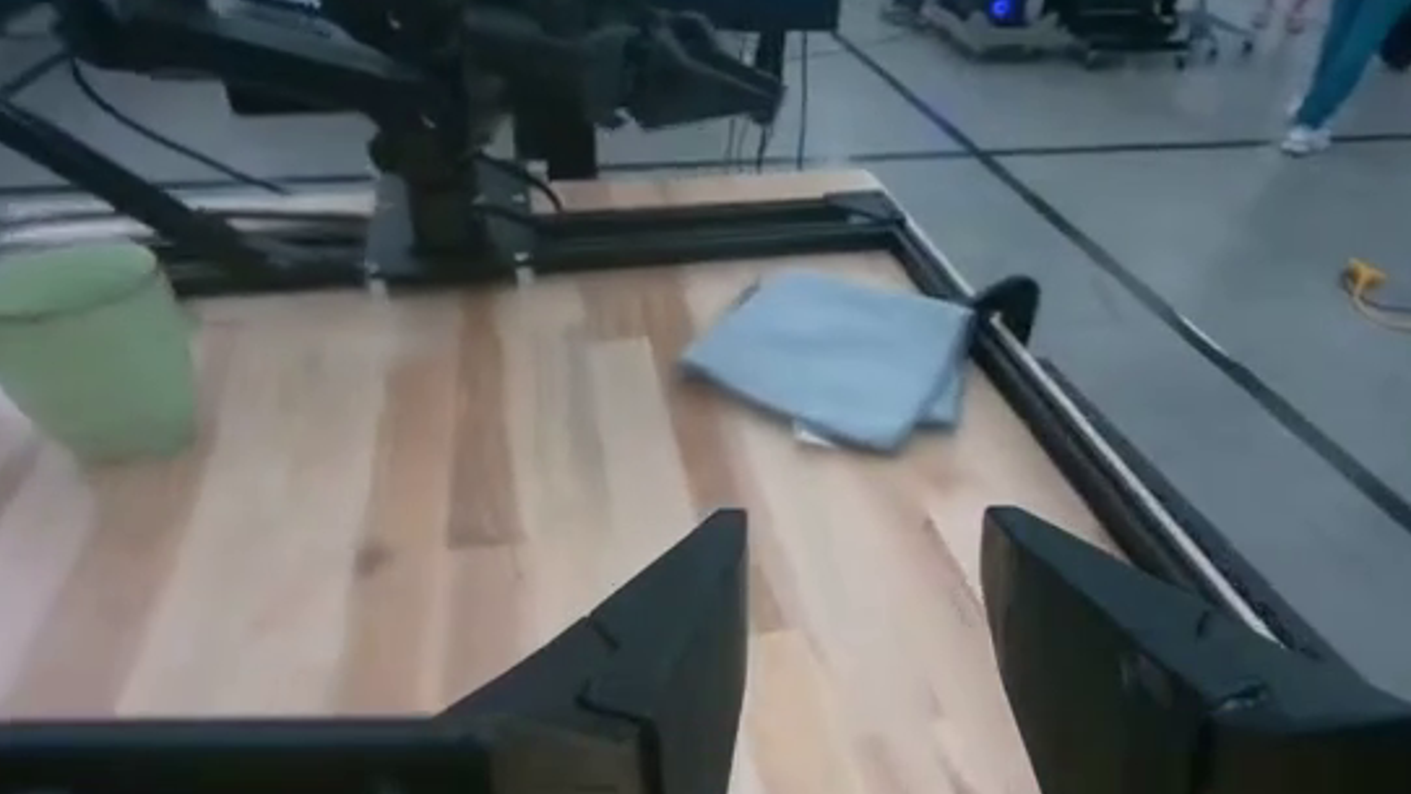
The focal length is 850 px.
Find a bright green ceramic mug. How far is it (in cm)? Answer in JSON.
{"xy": [71, 308], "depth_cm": 41.2}
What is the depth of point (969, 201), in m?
2.880
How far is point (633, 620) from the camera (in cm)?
7.4
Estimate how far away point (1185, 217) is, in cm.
286.8
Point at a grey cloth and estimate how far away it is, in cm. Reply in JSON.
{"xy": [836, 350], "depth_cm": 58.6}
